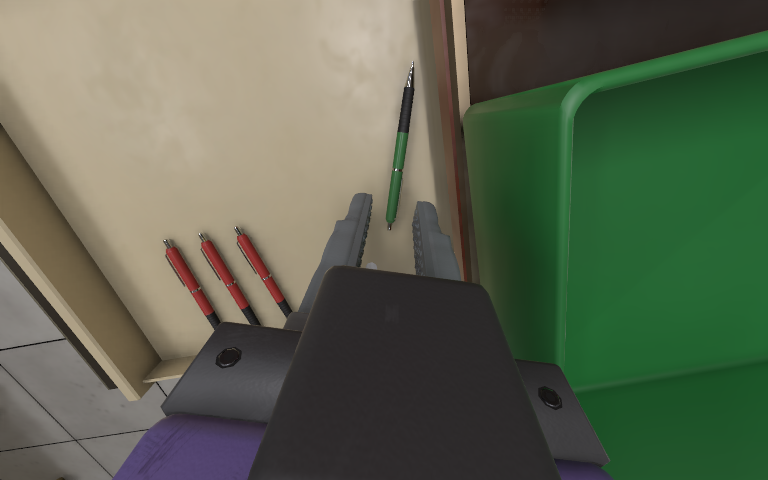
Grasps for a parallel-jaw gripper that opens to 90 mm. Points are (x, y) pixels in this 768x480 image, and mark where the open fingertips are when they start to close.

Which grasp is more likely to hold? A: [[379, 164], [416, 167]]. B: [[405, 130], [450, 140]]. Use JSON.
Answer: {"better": "A", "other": "finger_hits_object"}

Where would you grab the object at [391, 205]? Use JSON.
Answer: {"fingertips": [[381, 153], [416, 157]]}

